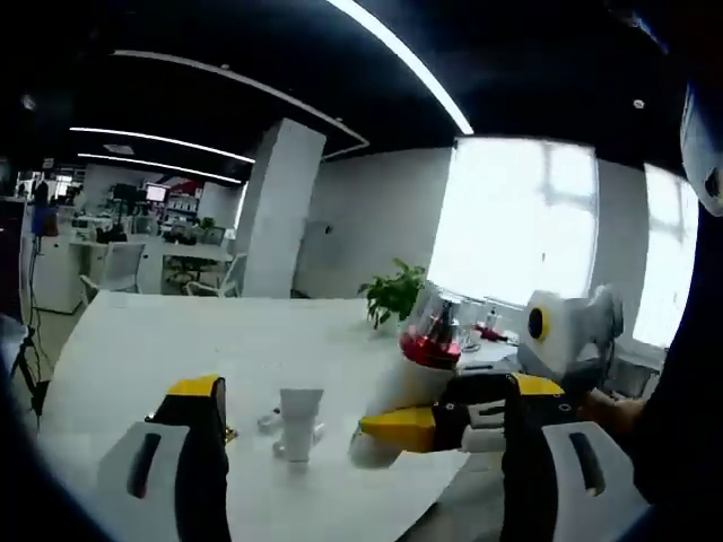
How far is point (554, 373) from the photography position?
11.0 cm

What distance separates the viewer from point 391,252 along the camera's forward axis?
3001mm

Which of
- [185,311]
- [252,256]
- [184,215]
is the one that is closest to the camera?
[185,311]

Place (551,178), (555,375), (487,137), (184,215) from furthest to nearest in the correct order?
(184,215)
(487,137)
(551,178)
(555,375)

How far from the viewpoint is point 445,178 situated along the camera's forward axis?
2.610 meters

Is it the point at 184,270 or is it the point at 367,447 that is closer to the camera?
the point at 367,447

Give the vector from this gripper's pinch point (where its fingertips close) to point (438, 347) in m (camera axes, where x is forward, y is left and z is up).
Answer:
(0.007, -0.046, 0.006)

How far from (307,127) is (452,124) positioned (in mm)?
1972

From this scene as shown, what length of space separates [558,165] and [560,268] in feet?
3.585

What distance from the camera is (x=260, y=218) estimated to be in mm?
2731

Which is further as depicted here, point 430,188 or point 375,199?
point 375,199

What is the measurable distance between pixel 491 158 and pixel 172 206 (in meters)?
6.218

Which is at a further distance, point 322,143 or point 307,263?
point 307,263

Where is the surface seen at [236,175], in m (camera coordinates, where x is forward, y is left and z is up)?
(4.943, 3.183, 2.353)

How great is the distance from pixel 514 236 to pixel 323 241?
9.216 feet

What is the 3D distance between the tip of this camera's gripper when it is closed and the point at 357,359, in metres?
0.724

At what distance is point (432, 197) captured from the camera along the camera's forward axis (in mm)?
2710

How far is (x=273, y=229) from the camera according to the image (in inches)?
114.09

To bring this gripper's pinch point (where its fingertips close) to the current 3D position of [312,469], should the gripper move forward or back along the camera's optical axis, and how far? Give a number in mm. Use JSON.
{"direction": "forward", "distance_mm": 181}

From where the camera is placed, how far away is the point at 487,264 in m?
2.271

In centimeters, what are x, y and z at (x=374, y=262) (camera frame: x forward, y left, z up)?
(315.2, -11.4, 11.2)

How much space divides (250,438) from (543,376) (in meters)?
0.473

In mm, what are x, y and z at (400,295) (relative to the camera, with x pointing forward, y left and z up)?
(1037, -151, -106)

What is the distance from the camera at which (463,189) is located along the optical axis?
2482 millimetres

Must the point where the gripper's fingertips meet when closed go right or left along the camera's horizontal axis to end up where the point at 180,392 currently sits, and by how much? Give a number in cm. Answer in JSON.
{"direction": "left", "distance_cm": 7.0}

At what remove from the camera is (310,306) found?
1.314 meters

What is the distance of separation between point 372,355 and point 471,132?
244.9 cm
